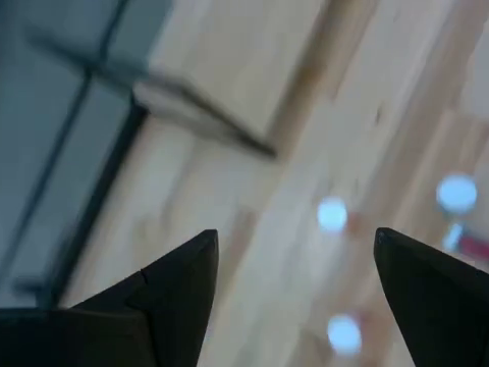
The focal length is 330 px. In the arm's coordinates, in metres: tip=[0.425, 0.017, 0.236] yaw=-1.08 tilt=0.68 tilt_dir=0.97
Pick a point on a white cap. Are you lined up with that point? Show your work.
White cap: at (345, 336)
Going straight down, the gripper lands at: (362, 260)
Offset right in the image ~ -0.012 m
Offset up in the image ~ -0.061 m
Image right, in the arm's axes = (cos(yaw), sin(yaw)) = (cos(-1.08), sin(-1.08)) = (0.471, -0.882)
Image up, in the arm's axes = (-sin(yaw), cos(yaw)) = (0.882, 0.471)
Move = offset right * image right + offset up * image up = -0.012 * (0.471, -0.882) + (-0.061) * (0.882, 0.471) = (-0.059, -0.018) m
Goal = tip + move = (0.425, 0.017) + (-0.059, -0.018) = (0.366, -0.001) m
Length of the move = sqrt((-0.059)**2 + (-0.018)**2) = 0.062 m
Lined up (within 0.02 m)? 0.062 >= 0.02, so no
